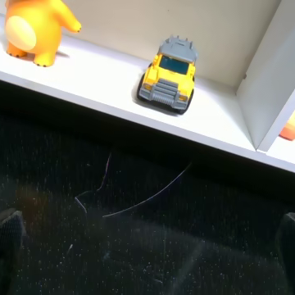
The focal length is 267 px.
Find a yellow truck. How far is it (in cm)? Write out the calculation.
Location: (169, 75)
Edge pixels: (150, 64), (194, 81)
Apparent span = √((194 − 150)² + (81 − 64)²) = 47 px
Real span ≈ 5.4 cm
Distance from the camera = focal length × real span ÷ apparent span = 267 × 5.4 ÷ 47 = 30.7 cm
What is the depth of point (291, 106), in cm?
26.5
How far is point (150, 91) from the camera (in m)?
0.301
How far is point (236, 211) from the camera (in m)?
0.347
